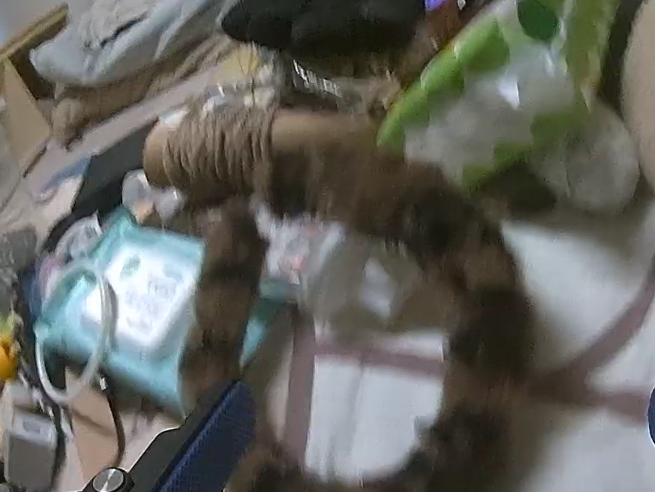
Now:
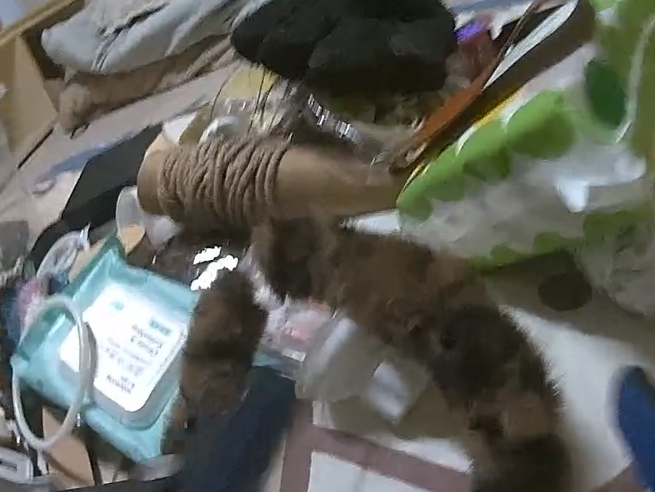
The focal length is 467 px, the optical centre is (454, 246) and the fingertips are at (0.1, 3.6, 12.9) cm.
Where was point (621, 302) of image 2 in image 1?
[579, 203]
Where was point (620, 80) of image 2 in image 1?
[554, 9]
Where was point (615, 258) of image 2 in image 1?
[567, 163]
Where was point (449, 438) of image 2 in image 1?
[434, 326]
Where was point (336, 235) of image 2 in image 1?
[323, 159]
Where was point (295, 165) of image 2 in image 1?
[287, 125]
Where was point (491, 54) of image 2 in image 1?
[457, 20]
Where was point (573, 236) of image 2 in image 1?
[524, 141]
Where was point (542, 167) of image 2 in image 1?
[488, 80]
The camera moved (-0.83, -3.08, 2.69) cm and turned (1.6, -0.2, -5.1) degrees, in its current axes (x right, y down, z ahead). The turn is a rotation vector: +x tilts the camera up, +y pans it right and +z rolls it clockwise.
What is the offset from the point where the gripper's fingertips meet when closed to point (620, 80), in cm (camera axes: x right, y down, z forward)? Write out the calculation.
In image 1: (554, 9)
Lens distortion: significant, but it mostly cancels in the depth
Without the rotation = (554, 9) rotated by (-1.6, 0.2, 5.1) degrees = (574, 35)
Disparity in x = 574 - 620 = -46 px
Pixels from centre = 574 - 454 = 120 px
Depth = (focal length × move right - pixels from centre × move ahead) / disparity = (467 × (-0.83) - 120 × 2.69) / (-46) = (-387.61 - 322.8) / (-46) = -710.41 / (-46) = 15.4 cm
Right of the camera ≈ 6.1 cm
Down from the camera ≈ -6.1 cm
From the fingertips = (right, down, depth) - fingertips = (6.1, -6.1, 15.4) - (0.1, 3.6, 12.9) = (6.0, -9.7, 2.5) cm
Between the fingers? no
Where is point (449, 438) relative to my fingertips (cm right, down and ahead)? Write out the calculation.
In image 1: (434, 326)
Lens distortion: too large to triangulate
Depth ≈ 15.8 cm
Right of the camera ≈ -0.2 cm
Down from the camera ≈ 6.9 cm
From the fingertips = (right, down, depth) - fingertips = (-0.2, 6.9, 15.8) - (0.1, 3.6, 12.9) = (-0.3, 3.3, 2.9) cm
Between the fingers? no
